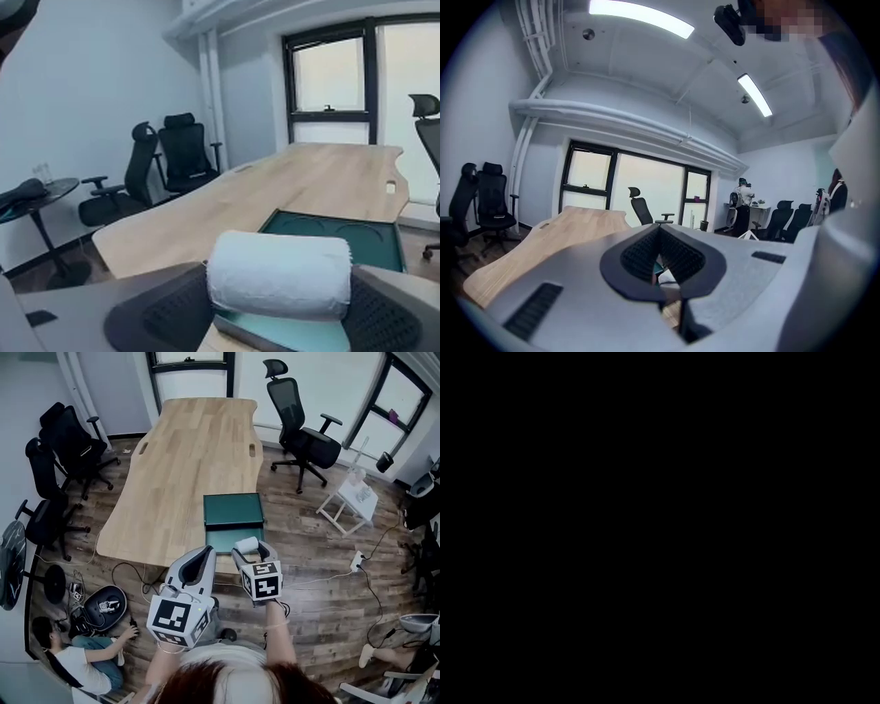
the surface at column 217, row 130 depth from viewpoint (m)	2.29
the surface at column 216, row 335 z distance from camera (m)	0.27
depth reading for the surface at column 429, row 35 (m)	0.77
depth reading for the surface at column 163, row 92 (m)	2.20
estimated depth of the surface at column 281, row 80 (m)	1.87
